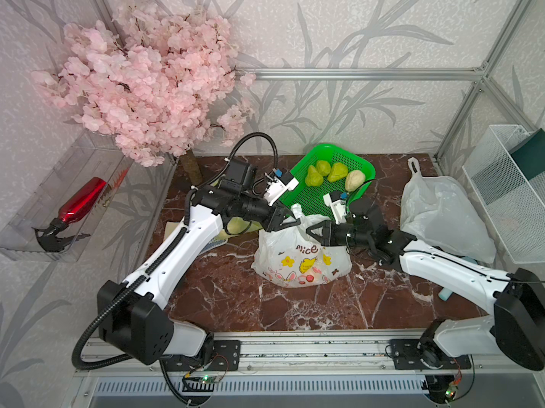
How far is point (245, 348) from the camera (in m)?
0.770
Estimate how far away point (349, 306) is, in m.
0.836
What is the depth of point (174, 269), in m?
0.453
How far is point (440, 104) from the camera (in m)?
1.089
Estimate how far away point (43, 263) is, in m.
0.644
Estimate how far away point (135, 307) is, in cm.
39.8
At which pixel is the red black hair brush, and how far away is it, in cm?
(49, 237), 59.6 cm
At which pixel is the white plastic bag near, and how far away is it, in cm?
(442, 207), 98.1 cm
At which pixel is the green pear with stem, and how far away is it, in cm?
(313, 179), 107.1 cm
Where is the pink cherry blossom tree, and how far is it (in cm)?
(158, 84), 73.2 cm
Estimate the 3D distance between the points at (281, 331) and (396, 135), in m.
0.881
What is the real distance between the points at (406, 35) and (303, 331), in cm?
95.3
